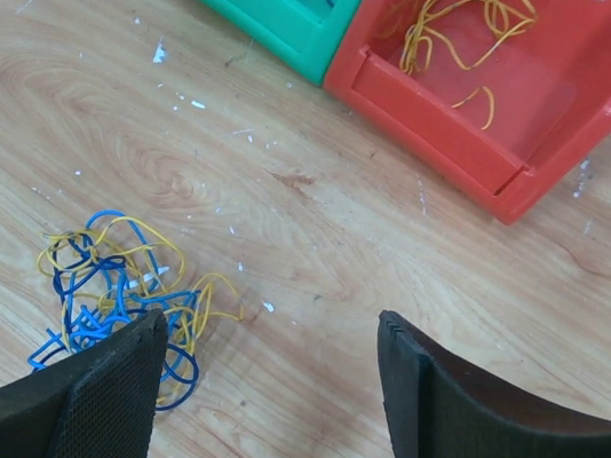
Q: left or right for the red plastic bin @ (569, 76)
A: right
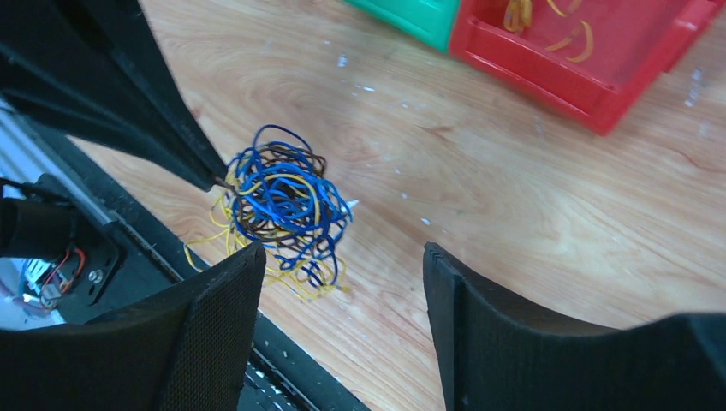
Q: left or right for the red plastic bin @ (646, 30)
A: right
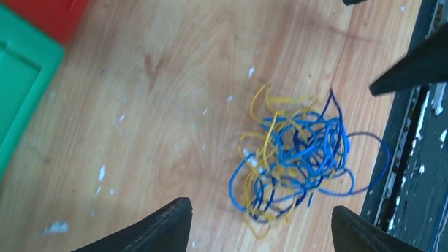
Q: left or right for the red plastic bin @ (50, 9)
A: left
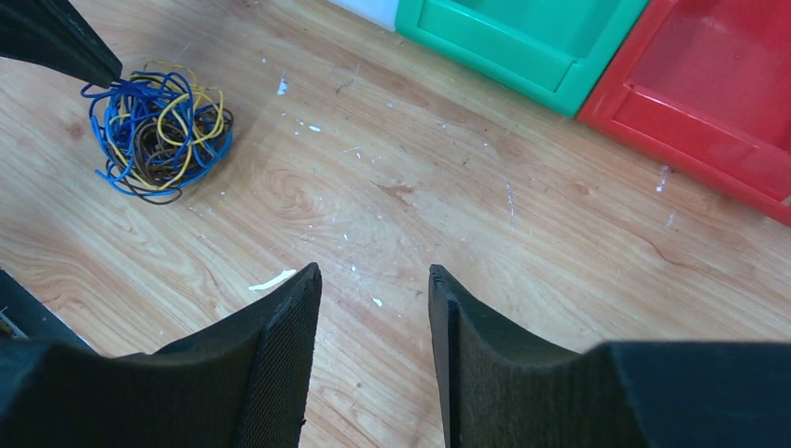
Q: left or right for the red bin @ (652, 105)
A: right
